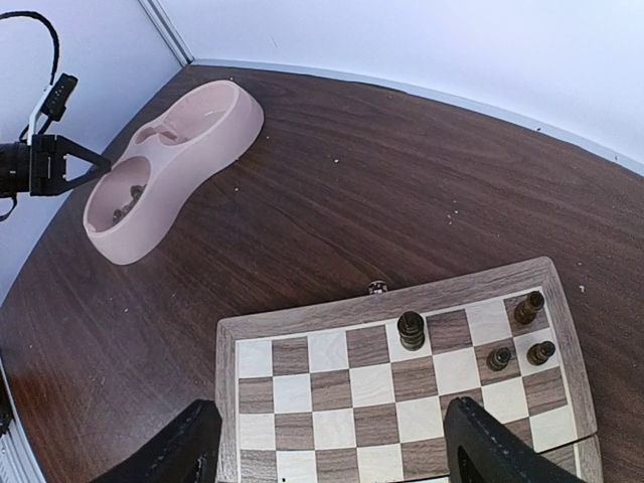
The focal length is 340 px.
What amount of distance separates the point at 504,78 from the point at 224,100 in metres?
0.372

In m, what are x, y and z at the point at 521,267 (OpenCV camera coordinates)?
(0.152, 0.022, 0.237)

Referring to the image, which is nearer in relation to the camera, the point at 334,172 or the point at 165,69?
the point at 334,172

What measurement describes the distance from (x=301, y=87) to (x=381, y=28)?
0.486ft

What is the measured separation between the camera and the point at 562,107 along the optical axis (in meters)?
0.302

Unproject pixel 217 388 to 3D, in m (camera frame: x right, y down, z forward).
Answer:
(-0.091, 0.125, 0.256)

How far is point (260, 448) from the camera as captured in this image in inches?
8.80

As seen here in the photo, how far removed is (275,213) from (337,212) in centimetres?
6.9

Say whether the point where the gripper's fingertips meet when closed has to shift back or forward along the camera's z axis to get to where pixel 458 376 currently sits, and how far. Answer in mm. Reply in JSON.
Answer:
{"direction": "forward", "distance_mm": 121}

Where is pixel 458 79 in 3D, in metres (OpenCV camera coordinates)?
(0.162, -0.196, 0.371)

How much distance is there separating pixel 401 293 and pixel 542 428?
149 mm

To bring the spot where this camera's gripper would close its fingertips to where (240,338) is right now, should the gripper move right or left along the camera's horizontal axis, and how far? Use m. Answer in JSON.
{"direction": "left", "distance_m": 0.074}

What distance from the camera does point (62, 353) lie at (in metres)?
0.354

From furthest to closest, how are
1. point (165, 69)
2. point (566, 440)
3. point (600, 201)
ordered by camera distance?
point (165, 69)
point (600, 201)
point (566, 440)

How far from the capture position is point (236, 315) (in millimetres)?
314

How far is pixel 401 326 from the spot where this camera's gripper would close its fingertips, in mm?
115

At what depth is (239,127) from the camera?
40.9 cm

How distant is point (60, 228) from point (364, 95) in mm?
567

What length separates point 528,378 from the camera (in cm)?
19.6

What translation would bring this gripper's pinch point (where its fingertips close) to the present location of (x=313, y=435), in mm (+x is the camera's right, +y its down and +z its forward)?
(-12, 88, 128)

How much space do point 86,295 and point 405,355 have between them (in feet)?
1.389

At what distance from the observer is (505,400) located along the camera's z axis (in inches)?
7.67

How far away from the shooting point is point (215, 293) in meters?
0.332

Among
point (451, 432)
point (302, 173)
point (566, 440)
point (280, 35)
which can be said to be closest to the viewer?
point (451, 432)

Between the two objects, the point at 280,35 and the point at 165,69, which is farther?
the point at 165,69

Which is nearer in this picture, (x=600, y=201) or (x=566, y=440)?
(x=566, y=440)

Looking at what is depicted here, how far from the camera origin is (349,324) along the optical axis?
25.5 centimetres
